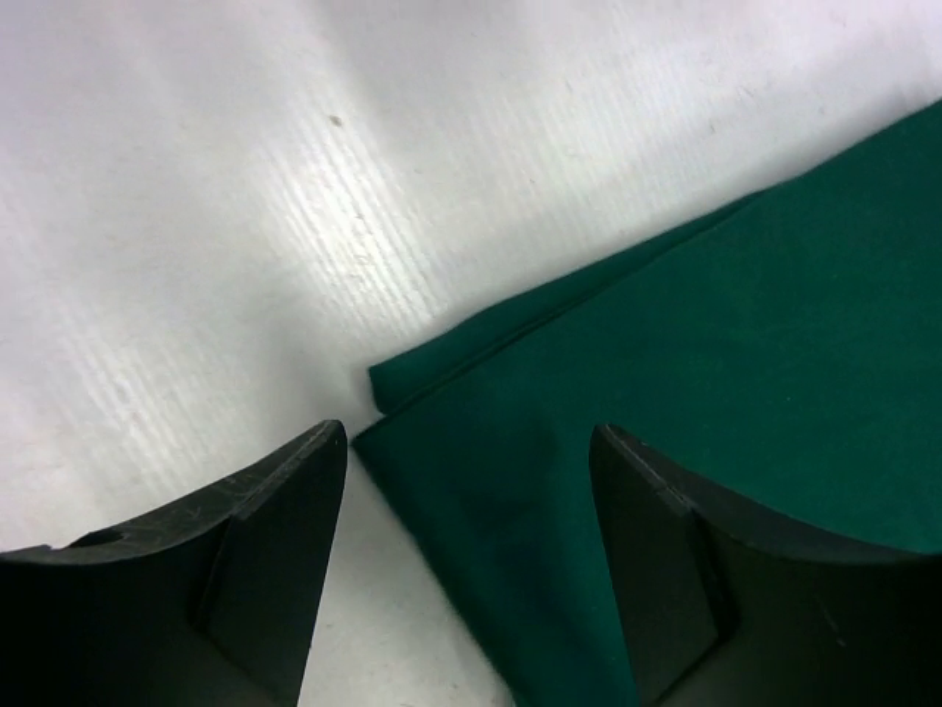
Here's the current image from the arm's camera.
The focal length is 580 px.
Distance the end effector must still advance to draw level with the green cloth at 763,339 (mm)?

47mm from the fingertips.

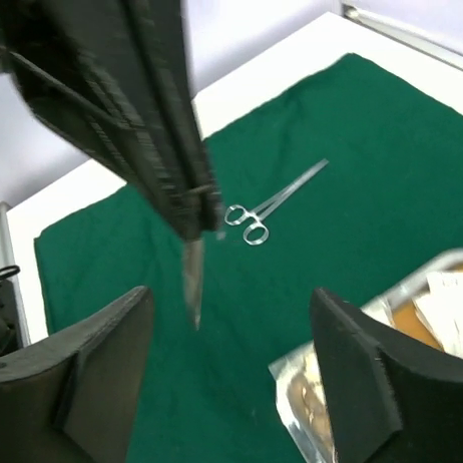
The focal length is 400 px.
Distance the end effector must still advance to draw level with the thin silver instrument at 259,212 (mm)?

276mm from the fingertips.

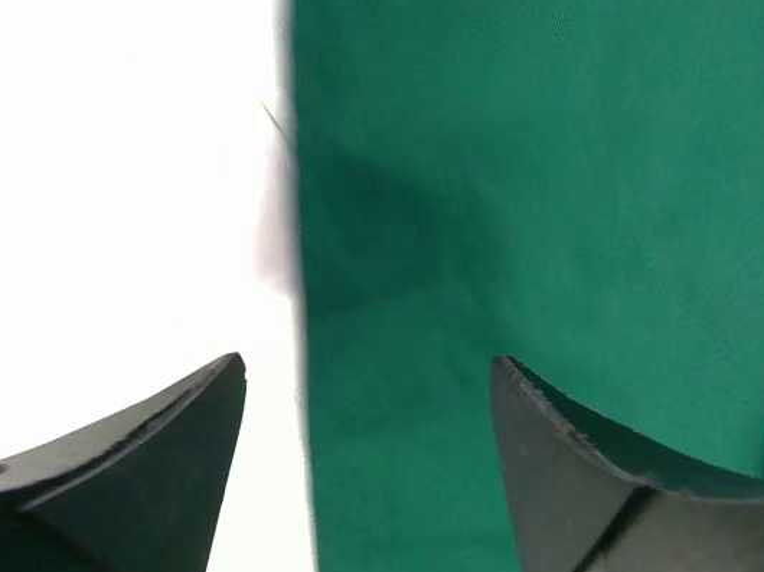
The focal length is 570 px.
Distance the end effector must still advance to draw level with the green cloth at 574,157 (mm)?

66mm from the fingertips.

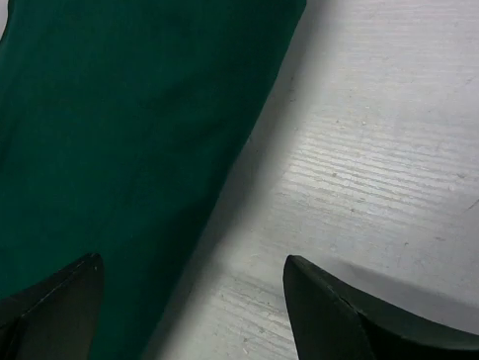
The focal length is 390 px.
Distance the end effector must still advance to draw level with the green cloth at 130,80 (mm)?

92mm from the fingertips.

